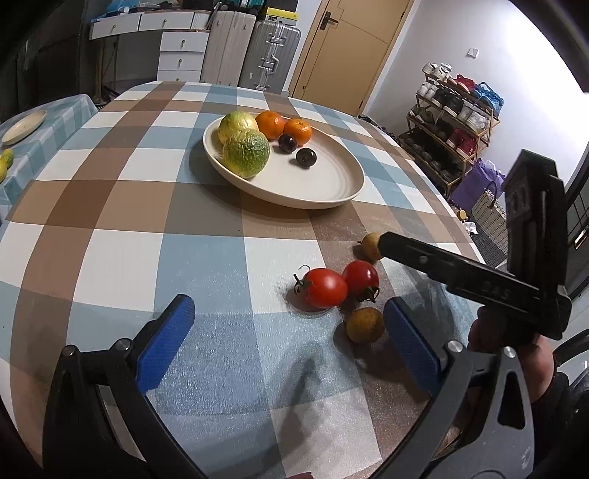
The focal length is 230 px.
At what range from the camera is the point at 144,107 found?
0.360m

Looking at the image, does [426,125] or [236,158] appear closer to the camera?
[236,158]

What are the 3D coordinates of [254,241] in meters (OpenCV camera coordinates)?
(-0.035, 0.010, 0.227)

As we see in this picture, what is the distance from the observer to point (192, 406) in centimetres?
11.0

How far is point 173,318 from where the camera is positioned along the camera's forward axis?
84 millimetres

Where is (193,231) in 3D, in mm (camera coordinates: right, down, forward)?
(-94, 0, 210)

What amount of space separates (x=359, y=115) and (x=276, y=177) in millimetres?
3455

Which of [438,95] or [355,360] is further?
[438,95]

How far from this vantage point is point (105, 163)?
0.746 ft

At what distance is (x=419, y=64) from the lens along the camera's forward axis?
2028 millimetres

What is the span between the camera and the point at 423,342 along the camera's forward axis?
0.069 meters

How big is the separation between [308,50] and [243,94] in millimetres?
2580

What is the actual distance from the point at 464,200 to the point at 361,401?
1.869m

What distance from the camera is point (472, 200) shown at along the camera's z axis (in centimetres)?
130.6

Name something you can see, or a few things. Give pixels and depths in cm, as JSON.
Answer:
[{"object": "checked table", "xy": [110, 206], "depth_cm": 19.1}, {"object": "plate", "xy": [331, 192], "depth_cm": 31.8}, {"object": "tomatoes", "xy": [326, 287], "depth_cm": 17.9}]

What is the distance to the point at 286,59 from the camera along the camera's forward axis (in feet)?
5.268

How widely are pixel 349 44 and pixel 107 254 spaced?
11.114 ft

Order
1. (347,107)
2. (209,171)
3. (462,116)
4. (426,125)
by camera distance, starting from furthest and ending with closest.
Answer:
(347,107), (426,125), (462,116), (209,171)
